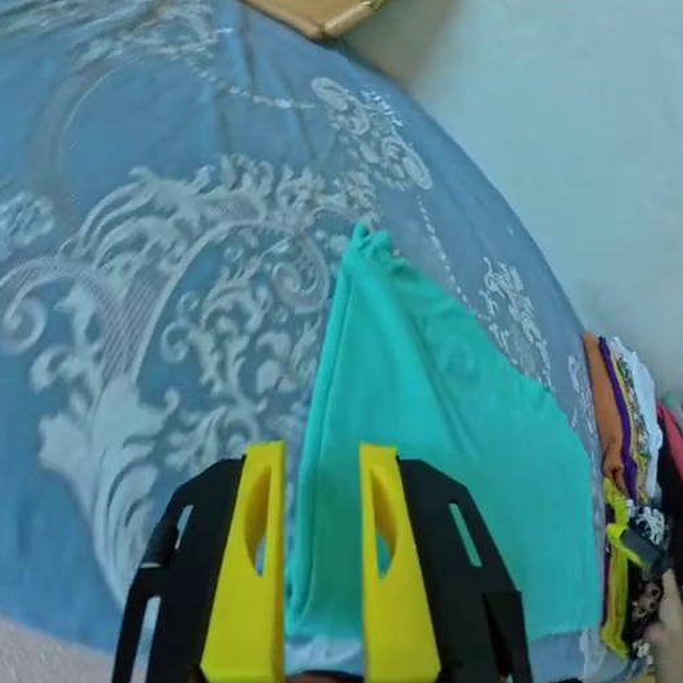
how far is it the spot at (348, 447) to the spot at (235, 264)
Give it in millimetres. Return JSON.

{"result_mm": 162}

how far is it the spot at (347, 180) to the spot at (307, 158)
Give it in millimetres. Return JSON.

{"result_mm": 58}

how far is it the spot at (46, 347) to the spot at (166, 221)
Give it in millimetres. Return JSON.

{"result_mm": 129}

